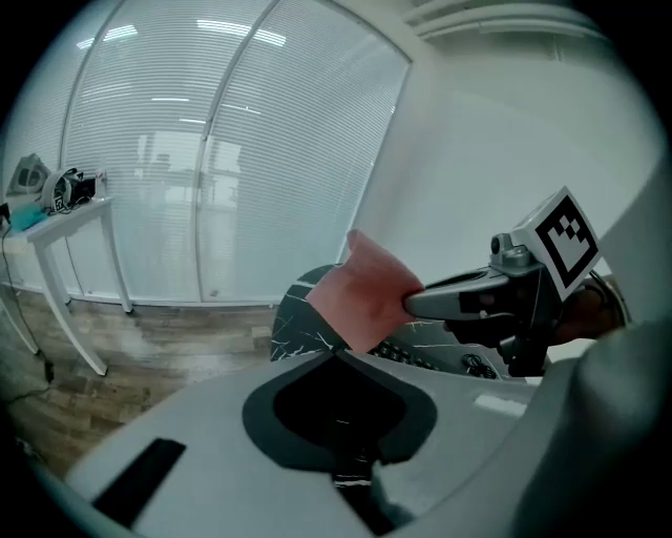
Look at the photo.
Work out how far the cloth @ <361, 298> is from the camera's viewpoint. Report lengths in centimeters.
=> 16.2 centimeters
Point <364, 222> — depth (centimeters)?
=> 125.2 centimeters
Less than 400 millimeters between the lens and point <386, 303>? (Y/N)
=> Y
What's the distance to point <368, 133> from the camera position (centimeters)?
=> 91.4 centimeters
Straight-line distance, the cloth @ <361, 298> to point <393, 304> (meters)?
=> 0.035 meters
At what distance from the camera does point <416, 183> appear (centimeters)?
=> 105.0 centimeters
